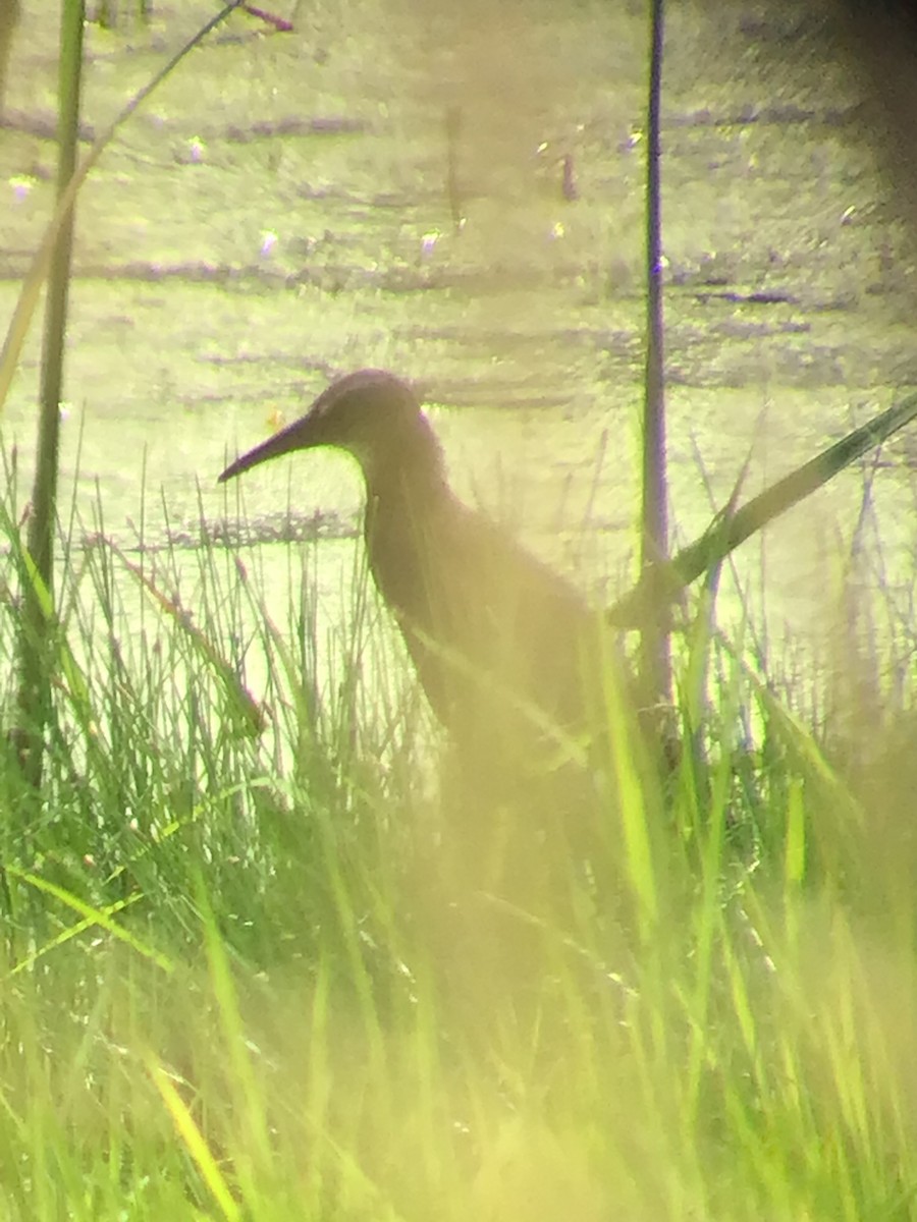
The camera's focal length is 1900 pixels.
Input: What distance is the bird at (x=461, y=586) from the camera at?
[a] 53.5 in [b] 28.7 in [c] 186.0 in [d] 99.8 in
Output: b
